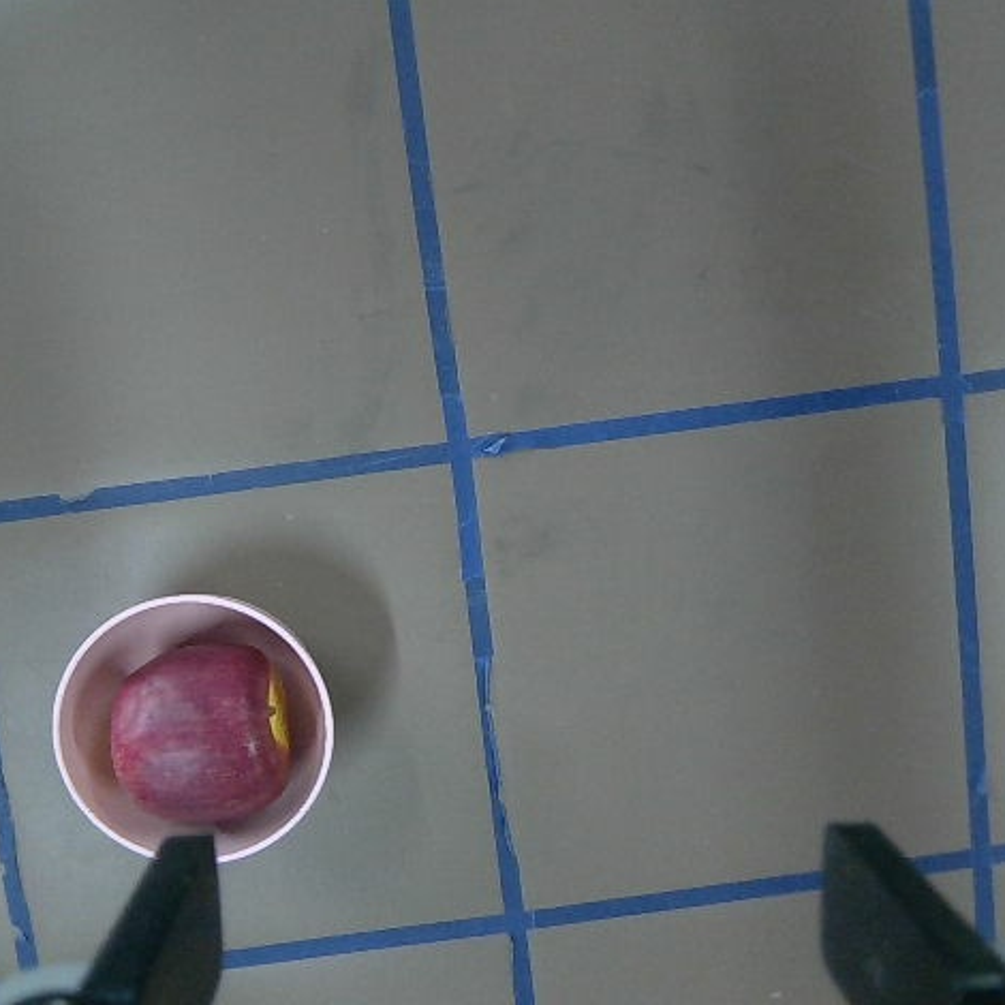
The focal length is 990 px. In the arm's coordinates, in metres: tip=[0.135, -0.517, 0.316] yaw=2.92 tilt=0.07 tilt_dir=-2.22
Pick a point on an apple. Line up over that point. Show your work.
Apple: pixel (202, 736)
Going straight down, the gripper lands at: (454, 586)
Gap right in the image ≈ -0.111 m
Gap up in the image ≈ -0.055 m
Image right, in the arm's axes = (cos(yaw), sin(yaw)) = (cos(2.92), sin(2.92)) = (-0.976, 0.220)
Image up, in the arm's axes = (-sin(yaw), cos(yaw)) = (-0.220, -0.976)
Move = gap right × image right + gap up × image up = -0.111 × (-0.976, 0.220) + (-0.055) × (-0.220, -0.976) = (0.120, 0.029) m
New position = tip + move = (0.135, -0.517) + (0.120, 0.029) = (0.255, -0.488) m
Length of the move = √(0.120² + 0.029²) = 0.123 m
Lined up before moving (within 0.02 m)? 0.123 ≥ 0.02, so no
